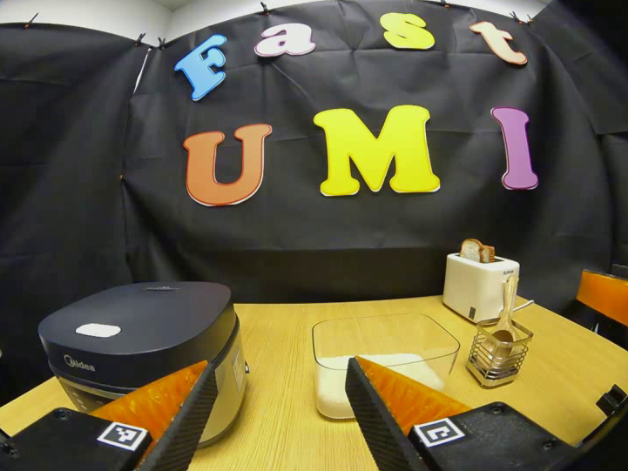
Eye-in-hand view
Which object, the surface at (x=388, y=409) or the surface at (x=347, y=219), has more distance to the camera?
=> the surface at (x=347, y=219)
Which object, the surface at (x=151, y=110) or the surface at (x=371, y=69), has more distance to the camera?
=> the surface at (x=151, y=110)
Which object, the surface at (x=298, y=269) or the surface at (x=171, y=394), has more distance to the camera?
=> the surface at (x=298, y=269)
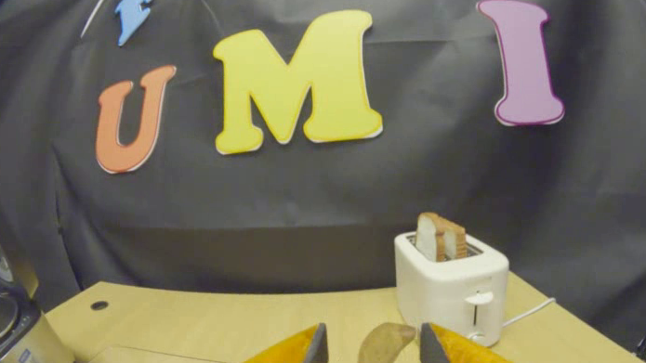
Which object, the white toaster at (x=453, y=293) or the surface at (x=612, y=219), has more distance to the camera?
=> the surface at (x=612, y=219)
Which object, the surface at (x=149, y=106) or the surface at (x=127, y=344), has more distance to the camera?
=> the surface at (x=149, y=106)
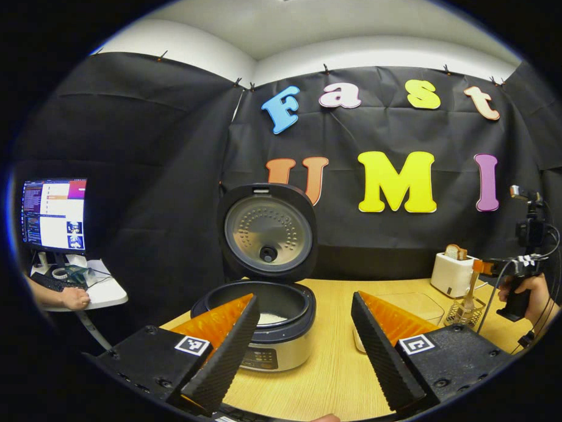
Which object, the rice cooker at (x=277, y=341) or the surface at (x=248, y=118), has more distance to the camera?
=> the surface at (x=248, y=118)
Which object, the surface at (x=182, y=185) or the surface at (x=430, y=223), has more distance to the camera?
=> the surface at (x=182, y=185)
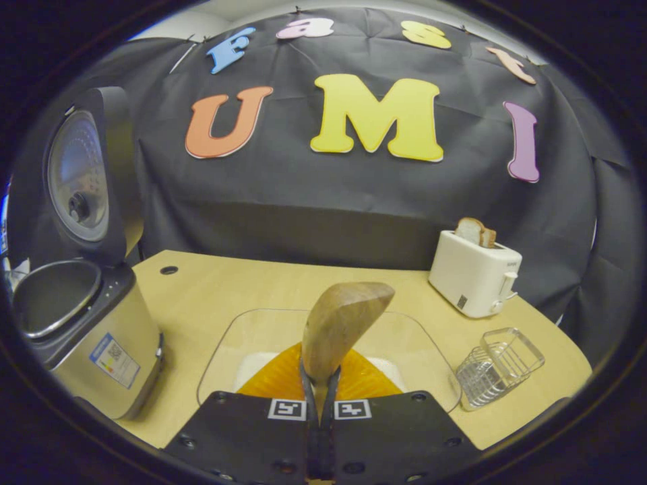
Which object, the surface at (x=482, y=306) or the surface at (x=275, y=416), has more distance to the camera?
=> the surface at (x=482, y=306)
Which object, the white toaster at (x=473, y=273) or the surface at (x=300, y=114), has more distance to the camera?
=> the surface at (x=300, y=114)
